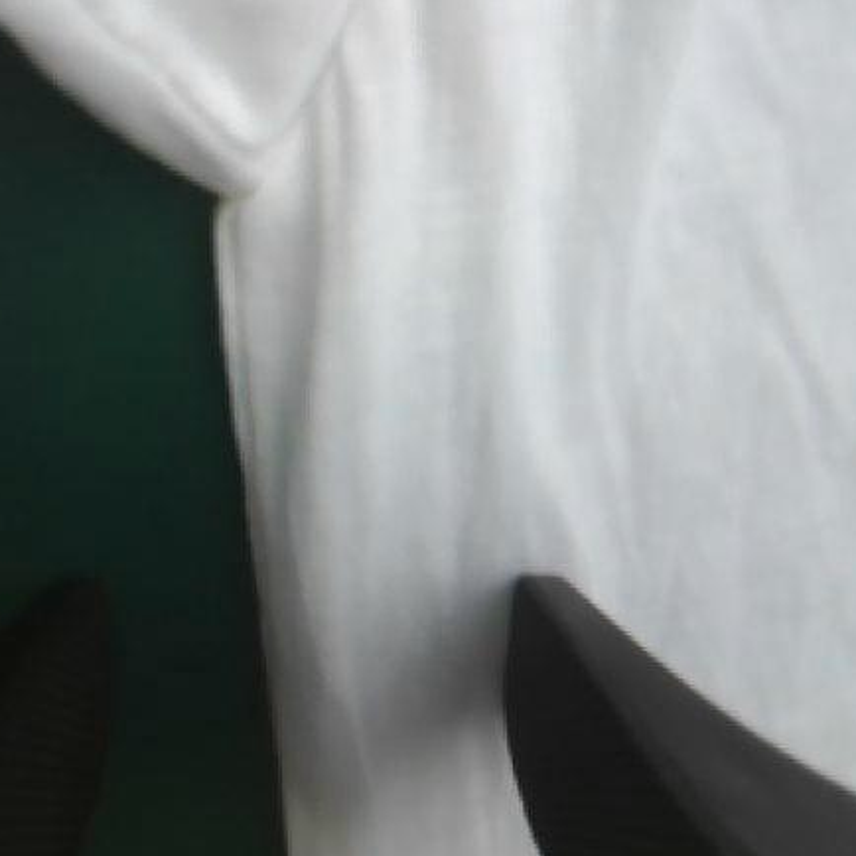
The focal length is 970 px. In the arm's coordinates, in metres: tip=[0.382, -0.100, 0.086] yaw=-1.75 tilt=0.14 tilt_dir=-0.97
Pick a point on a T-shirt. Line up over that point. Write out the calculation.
T-shirt: at (580, 237)
Spot straight below the gripper: (319, 640)
Gap right in the picture ≈ 0.032 m
Gap up in the picture ≈ 0.048 m
Picture right, in the arm's axes = (cos(yaw), sin(yaw)) = (cos(-1.75), sin(-1.75)) = (-0.178, -0.984)
Picture up, in the arm's axes = (-sin(yaw), cos(yaw)) = (0.984, -0.178)
Move = gap right × picture right + gap up × picture up = 0.032 × (-0.178, -0.984) + 0.048 × (0.984, -0.178) = (0.042, -0.040) m
New position = tip + move = (0.382, -0.100) + (0.042, -0.040) = (0.424, -0.140) m
Length of the move = √(0.042² + (-0.040)²) = 0.058 m
Lined up to begin with (within 0.02 m)? 0.058 ≥ 0.02, so no
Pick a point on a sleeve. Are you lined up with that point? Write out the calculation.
Sleeve: at (200, 60)
Spot straight below the gripper: (319, 640)
Gap right in the picture ≈ -0.010 m
Gap up in the picture ≈ 0.068 m
Picture right, in the arm's axes = (cos(yaw), sin(yaw)) = (cos(-1.75), sin(-1.75)) = (-0.178, -0.984)
Picture up, in the arm's axes = (-sin(yaw), cos(yaw)) = (0.984, -0.178)
Move = gap right × picture right + gap up × picture up = -0.010 × (-0.178, -0.984) + 0.068 × (0.984, -0.178) = (0.069, -0.002) m
New position = tip + move = (0.382, -0.100) + (0.069, -0.002) = (0.451, -0.102) m
Length of the move = √(0.069² + (-0.002)²) = 0.069 m
Lined up (within 0.02 m)? 0.069 ≥ 0.02, so no
